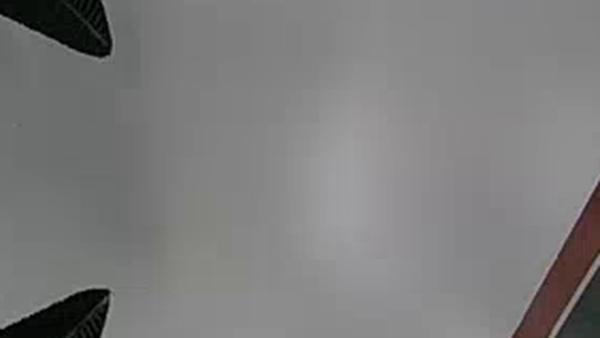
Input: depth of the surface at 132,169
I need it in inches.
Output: The camera is 9.6 in from the surface at 132,169.
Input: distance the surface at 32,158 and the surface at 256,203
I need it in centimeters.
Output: approx 12.9 cm
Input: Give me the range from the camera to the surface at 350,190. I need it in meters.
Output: 0.329 m or so.
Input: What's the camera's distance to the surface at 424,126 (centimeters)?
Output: 33.0 cm.
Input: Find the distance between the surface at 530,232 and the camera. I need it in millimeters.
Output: I'd say 487 mm.
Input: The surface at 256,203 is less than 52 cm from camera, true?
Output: yes
